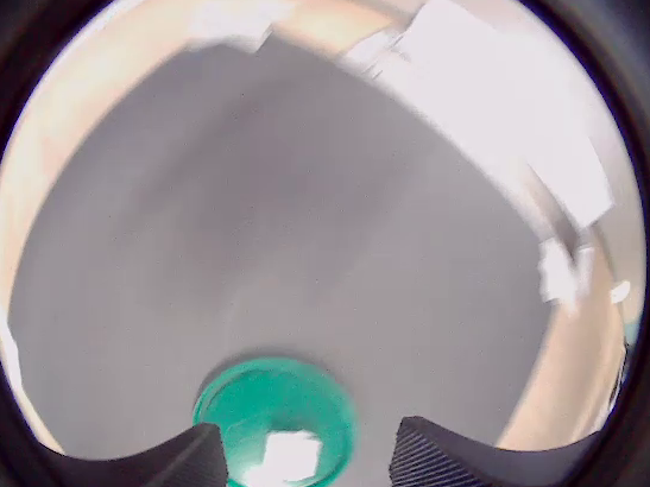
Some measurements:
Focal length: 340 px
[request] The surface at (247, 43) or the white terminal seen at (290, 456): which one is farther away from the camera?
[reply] the surface at (247, 43)
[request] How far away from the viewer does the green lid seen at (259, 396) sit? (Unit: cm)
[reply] ~14.6 centimetres
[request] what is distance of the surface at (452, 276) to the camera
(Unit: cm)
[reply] ~18.9 centimetres
